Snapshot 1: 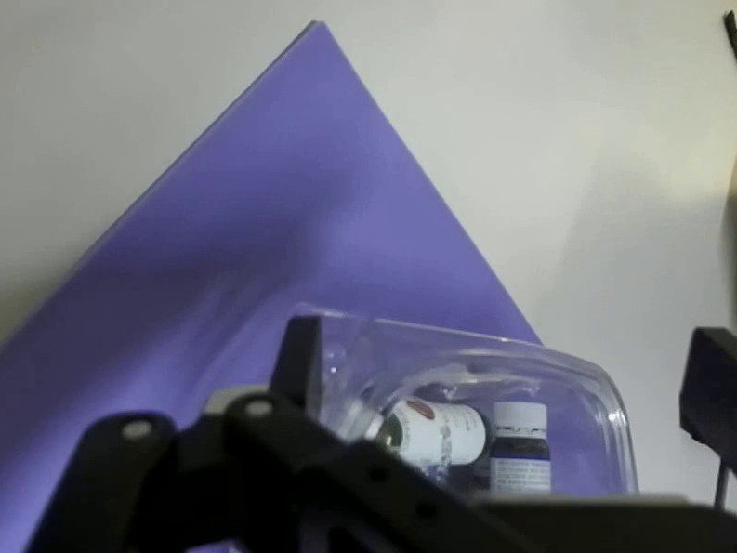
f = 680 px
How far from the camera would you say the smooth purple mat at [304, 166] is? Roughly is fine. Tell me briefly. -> Approximately 264mm.
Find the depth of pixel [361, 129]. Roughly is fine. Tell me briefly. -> Approximately 290mm.
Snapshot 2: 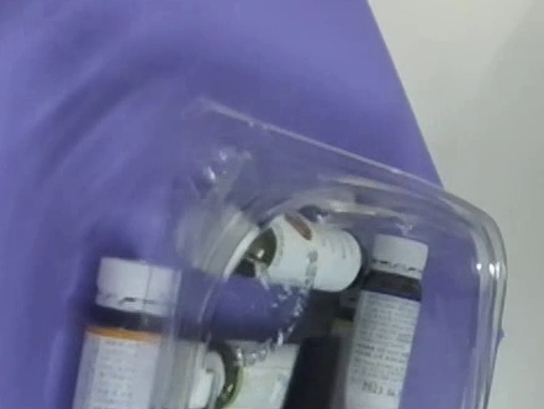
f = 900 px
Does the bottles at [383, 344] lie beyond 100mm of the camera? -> yes
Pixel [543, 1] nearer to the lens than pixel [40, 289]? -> no
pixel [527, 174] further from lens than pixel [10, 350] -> yes
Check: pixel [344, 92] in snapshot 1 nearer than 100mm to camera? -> no
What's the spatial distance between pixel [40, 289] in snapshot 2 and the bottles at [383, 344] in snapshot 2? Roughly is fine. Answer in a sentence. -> I'd say 124mm.
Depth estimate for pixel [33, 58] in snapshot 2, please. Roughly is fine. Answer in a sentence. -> Pixel [33, 58] in snapshot 2 sits about 266mm away.
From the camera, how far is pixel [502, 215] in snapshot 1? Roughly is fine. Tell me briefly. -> 360mm, roughly.
